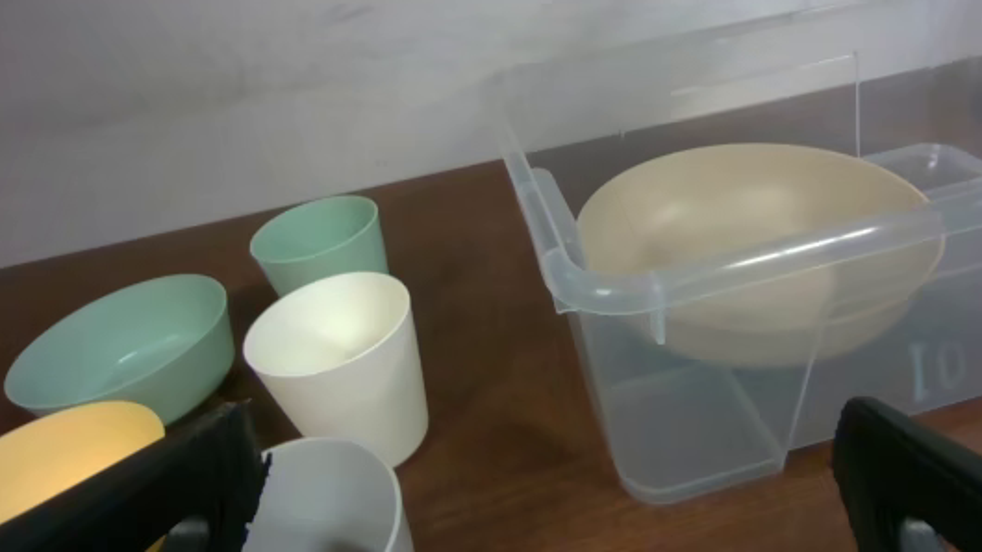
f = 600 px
how far forward along the tool axis is the pale green bowl located at (141,349) relative to the finger tips 26.3 centimetres
how far sideways is the pale green bowl located at (141,349) from the tool tip Left by 28.8 centimetres
